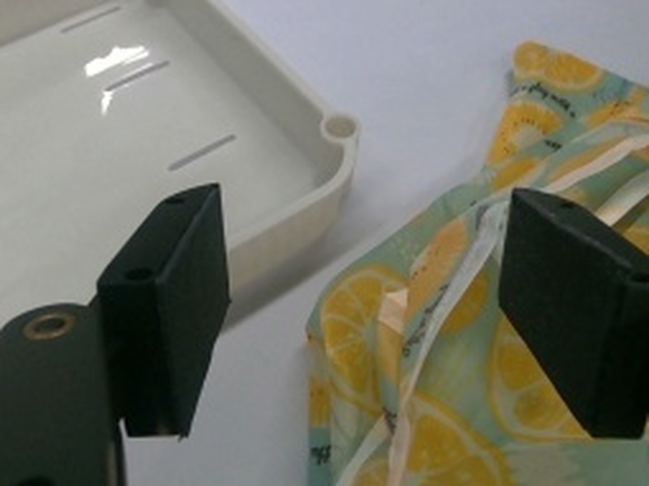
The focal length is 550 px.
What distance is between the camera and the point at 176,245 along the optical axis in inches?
3.35

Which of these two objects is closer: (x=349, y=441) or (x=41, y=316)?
(x=41, y=316)

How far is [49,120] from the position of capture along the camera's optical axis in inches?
10.48

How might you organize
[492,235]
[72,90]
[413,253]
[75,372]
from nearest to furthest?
1. [75,372]
2. [492,235]
3. [413,253]
4. [72,90]

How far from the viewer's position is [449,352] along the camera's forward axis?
13.7cm

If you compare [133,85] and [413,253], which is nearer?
[413,253]

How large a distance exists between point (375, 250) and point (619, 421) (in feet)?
0.390

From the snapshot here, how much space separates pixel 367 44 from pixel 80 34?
156mm

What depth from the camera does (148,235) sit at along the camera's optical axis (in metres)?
0.088

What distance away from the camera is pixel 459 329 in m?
0.139

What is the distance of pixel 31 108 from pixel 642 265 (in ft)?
0.912

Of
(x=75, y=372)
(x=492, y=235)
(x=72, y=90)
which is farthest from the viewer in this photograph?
(x=72, y=90)

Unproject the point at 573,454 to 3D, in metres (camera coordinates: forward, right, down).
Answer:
(0.110, 0.050, 0.042)

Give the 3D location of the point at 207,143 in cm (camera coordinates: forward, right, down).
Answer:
(26.2, -5.5, -4.7)

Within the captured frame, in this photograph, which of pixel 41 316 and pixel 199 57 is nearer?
pixel 41 316

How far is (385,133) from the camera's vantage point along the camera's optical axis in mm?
271

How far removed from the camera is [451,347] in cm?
13.7

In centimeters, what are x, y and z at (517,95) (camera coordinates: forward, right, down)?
(26.2, 9.2, -7.0)

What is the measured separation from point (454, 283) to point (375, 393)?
4.2 centimetres

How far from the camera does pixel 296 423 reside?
19.8 cm

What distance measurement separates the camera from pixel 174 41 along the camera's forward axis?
0.297m

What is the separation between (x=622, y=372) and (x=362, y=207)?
0.174m

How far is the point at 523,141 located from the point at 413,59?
84 mm
